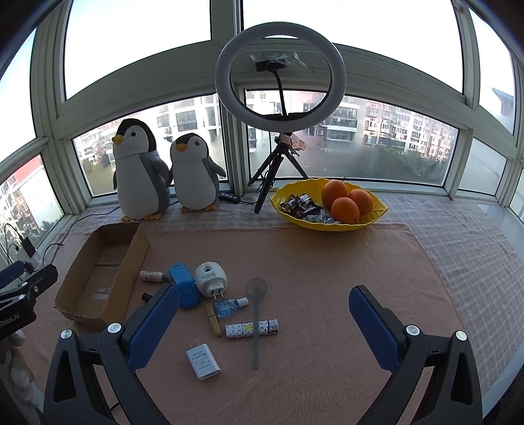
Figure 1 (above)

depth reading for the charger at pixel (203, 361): 23 centimeters
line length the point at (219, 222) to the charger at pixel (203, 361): 35 centimeters
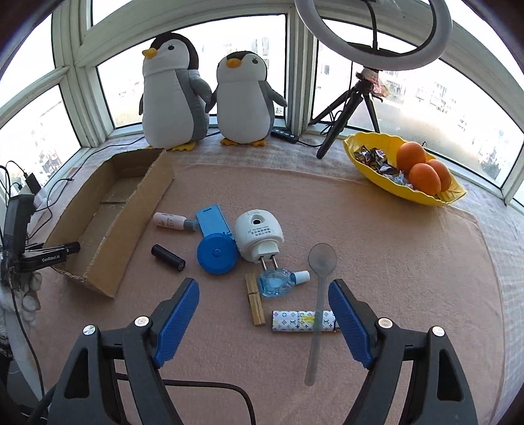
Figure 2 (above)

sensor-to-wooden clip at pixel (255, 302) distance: 20 centimeters
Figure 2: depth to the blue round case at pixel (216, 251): 23 centimeters
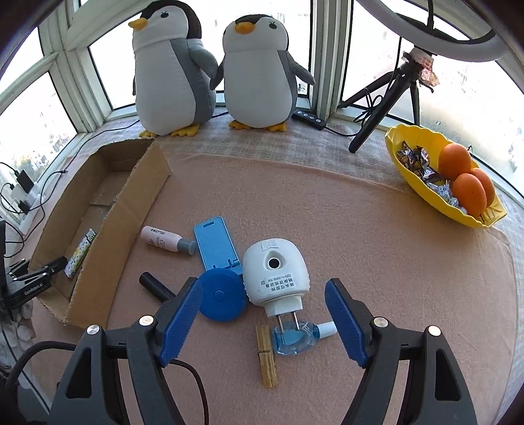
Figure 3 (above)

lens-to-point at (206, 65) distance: 25 centimeters
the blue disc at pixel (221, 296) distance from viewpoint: 17 centimeters
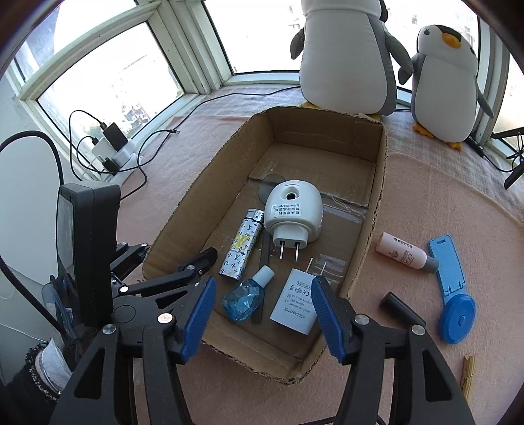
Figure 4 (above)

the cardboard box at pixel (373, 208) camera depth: 14 centimeters
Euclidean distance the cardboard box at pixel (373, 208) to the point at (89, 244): 19 centimeters
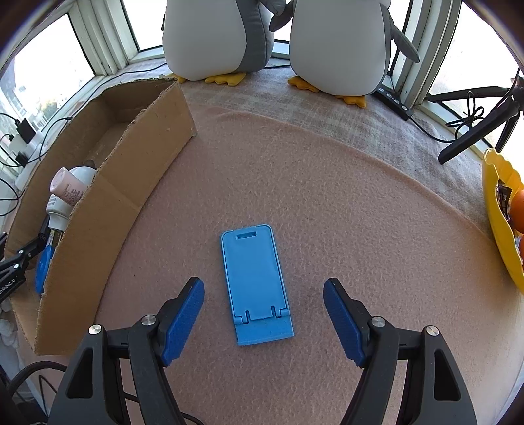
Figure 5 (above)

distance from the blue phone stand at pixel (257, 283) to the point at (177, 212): 8 centimeters
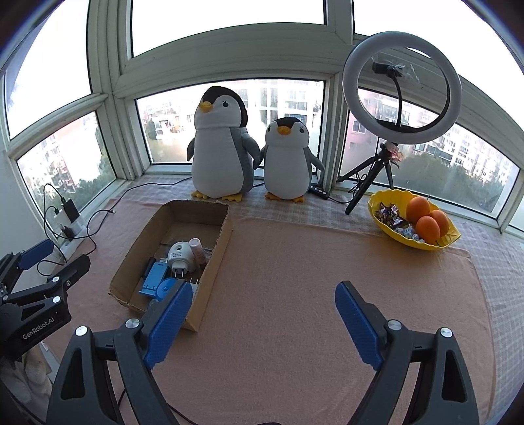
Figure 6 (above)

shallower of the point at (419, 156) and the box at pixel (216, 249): the box at pixel (216, 249)
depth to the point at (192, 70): 39 centimeters
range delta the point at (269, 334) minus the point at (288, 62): -6 centimeters
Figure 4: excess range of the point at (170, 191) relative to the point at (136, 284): 17 centimeters
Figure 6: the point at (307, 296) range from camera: 33 centimeters
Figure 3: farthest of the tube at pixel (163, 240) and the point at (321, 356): the tube at pixel (163, 240)
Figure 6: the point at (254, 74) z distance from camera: 41 centimeters
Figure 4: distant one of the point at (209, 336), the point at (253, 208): the point at (253, 208)
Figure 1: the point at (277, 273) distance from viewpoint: 38 centimeters
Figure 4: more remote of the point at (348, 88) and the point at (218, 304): the point at (348, 88)
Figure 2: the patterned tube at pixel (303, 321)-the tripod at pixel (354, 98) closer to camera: the patterned tube
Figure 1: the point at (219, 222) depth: 51 centimeters
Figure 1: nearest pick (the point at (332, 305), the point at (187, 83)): the point at (332, 305)
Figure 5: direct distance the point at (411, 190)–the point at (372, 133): 8 centimeters
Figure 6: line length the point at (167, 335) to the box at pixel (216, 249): 28 centimeters
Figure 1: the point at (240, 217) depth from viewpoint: 52 centimeters
